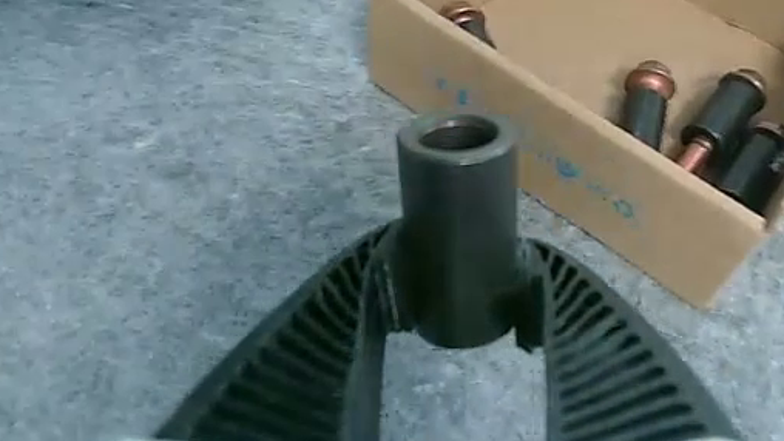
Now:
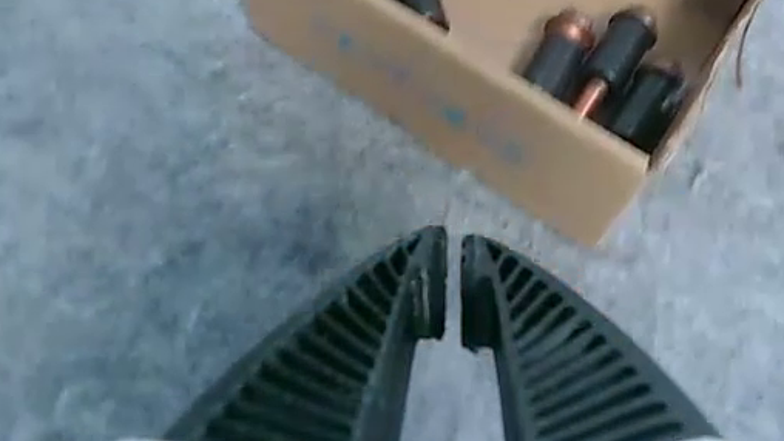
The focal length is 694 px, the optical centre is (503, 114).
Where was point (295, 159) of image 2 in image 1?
hidden
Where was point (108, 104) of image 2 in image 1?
[247, 152]
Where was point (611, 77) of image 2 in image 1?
[717, 137]
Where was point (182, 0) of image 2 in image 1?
[312, 58]
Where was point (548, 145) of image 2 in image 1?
[661, 202]
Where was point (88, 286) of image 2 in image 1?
[227, 320]
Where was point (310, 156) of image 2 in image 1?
hidden
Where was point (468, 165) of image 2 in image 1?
[577, 218]
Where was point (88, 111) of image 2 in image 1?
[229, 158]
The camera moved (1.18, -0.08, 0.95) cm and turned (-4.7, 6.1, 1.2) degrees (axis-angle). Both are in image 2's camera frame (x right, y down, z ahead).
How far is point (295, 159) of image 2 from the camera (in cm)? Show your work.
In image 1: hidden, so can't triangulate
Estimated depth ~ 23.3 cm
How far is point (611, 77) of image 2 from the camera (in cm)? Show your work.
In image 1: (717, 137)
Lens distortion: small
Corrected for the turn = (717, 137) rotated by (4.7, -6.1, -1.2) degrees = (638, 77)
Shift in x = 638 - 611 = 27 px
Pixels from centre = 638 - 503 = 135 px
Depth = (focal length * move right - pixels from centre * move ahead) / shift = (694 * 1.18 - 135 * 0.95) / 27 = (818.92 - 128.25) / 27 = 690.67 / 27 = 25.6 cm
